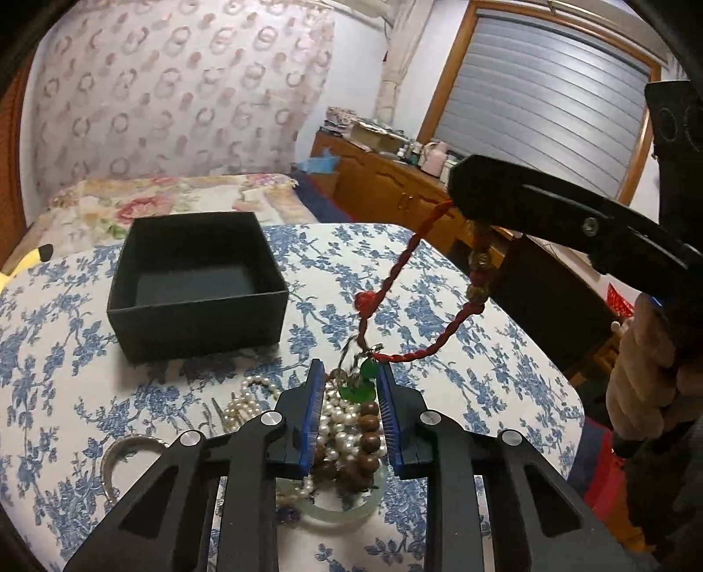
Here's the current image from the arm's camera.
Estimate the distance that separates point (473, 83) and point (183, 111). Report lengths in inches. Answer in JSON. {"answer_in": 80.8}
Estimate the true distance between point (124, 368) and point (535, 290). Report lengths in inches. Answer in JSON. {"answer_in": 35.5}
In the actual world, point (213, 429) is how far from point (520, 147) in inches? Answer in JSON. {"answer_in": 76.2}
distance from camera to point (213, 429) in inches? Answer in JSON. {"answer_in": 5.7}
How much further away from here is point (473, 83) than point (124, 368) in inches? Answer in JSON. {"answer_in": 46.8}
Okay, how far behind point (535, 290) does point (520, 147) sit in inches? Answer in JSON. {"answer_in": 23.6}
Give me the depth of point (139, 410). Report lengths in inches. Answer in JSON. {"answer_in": 5.1}
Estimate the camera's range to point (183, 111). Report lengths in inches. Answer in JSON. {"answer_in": 49.0}
